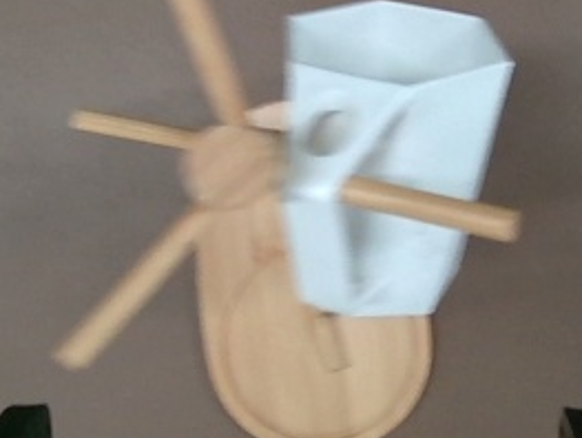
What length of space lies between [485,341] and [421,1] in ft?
0.71

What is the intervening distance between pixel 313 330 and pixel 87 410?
0.15 meters

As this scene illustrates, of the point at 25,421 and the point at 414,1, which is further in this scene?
the point at 414,1

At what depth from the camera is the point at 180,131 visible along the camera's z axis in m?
0.40

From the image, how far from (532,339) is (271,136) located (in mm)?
328

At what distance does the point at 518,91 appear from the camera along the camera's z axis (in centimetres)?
51.8

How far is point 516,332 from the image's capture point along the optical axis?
0.53m

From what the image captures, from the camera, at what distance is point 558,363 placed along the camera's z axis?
20.99 inches

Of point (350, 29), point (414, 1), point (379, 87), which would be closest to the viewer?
point (379, 87)

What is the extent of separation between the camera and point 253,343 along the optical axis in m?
0.54

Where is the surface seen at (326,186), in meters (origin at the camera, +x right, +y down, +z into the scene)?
(0.011, -0.010, 0.268)

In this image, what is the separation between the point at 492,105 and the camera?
28.4 cm

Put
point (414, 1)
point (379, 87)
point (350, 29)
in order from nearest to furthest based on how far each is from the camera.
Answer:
point (379, 87) < point (350, 29) < point (414, 1)

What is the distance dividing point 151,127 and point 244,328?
0.18 meters

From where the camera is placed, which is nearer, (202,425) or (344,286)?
(344,286)

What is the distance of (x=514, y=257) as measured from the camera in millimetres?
528

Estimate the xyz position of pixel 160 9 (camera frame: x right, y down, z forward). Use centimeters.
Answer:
(-8.0, -13.0, 52.9)

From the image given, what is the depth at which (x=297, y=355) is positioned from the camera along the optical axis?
53.5cm

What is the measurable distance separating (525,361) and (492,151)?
13.3 cm

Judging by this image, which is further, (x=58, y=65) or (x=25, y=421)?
(x=58, y=65)

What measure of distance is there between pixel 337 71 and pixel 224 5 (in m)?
0.27

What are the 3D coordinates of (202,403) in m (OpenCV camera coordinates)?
(-0.054, 0.114, 0.552)

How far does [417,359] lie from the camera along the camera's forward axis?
0.53 meters
